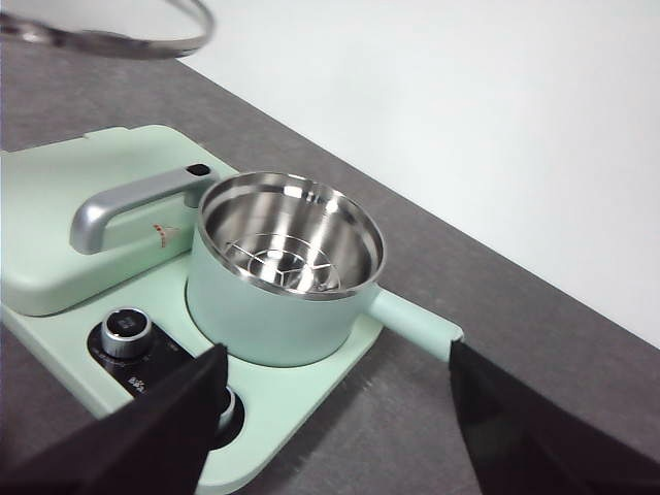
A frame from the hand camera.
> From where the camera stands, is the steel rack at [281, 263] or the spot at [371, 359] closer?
The steel rack at [281, 263]
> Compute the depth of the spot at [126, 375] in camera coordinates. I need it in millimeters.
326 mm
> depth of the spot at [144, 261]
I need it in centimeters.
39.5 cm
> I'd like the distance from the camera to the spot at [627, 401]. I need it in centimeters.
55.9 cm
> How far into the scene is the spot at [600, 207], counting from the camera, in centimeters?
65.2 cm
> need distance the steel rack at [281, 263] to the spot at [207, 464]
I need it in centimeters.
17.5 cm
